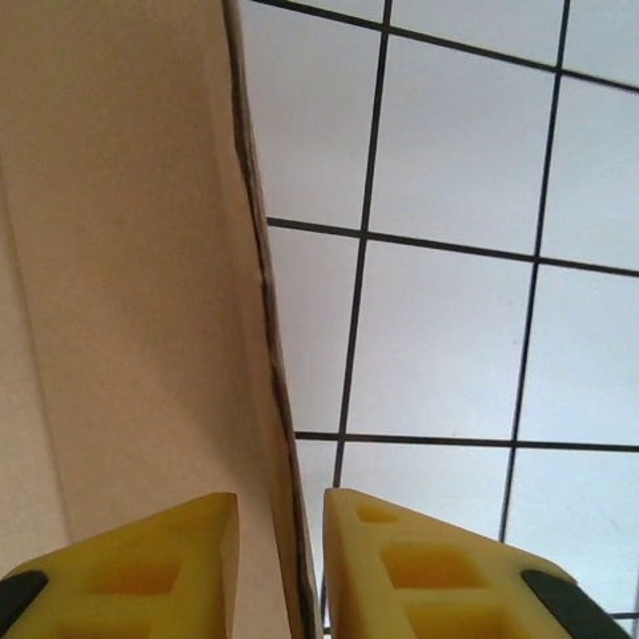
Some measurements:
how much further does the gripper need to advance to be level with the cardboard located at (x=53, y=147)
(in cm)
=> 16 centimetres
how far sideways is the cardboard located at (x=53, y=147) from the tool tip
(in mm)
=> 95 millimetres left
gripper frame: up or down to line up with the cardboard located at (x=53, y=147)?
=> up
